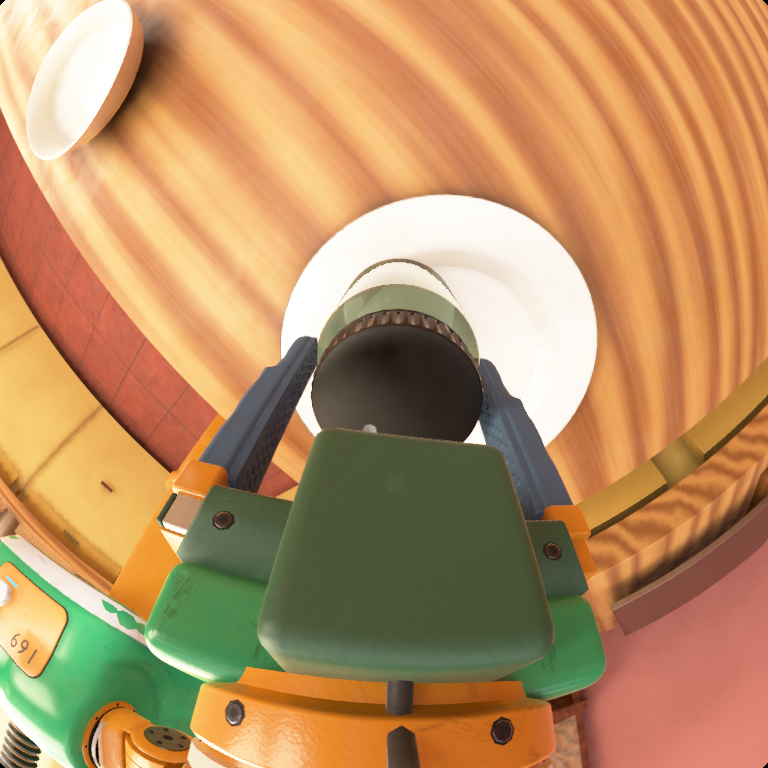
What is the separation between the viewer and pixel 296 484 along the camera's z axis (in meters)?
1.695

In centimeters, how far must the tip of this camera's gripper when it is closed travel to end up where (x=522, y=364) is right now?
13.9

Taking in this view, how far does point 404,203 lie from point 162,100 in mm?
234

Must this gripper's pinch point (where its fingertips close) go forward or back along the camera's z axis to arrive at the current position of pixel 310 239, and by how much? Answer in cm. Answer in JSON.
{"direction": "forward", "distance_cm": 4.9}

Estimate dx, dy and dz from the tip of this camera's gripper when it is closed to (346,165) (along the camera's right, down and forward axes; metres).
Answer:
(-0.031, -0.140, 0.021)

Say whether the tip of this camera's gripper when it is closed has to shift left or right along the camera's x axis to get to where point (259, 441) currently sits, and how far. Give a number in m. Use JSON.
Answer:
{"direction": "left", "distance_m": 0.043}

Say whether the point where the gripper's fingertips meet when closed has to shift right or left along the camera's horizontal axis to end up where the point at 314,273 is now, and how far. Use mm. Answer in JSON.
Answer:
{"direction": "left", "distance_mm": 54}

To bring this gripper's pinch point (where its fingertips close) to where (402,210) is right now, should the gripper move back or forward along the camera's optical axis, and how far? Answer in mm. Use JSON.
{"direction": "forward", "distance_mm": 21}

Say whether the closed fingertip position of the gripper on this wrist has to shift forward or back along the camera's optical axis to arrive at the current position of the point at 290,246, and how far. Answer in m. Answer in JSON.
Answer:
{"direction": "forward", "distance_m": 0.052}

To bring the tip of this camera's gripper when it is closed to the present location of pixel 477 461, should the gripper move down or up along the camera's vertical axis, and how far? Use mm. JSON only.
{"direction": "down", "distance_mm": 24}

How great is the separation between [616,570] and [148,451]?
7.611 ft

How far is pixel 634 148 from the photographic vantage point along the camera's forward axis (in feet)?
0.509

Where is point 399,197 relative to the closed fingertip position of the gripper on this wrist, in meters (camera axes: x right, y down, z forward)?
(0.005, -0.118, 0.032)

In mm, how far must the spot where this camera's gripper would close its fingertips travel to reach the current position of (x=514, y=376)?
139

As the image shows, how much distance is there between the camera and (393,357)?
0.357 ft

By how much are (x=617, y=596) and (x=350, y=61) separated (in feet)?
3.142

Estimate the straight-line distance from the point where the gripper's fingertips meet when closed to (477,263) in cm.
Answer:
10.4

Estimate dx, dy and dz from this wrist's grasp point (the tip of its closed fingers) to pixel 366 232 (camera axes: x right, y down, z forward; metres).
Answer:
(-0.017, -0.088, 0.030)

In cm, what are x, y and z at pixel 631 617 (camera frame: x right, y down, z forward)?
(57.6, 54.3, 45.7)

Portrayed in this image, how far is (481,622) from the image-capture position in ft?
0.083
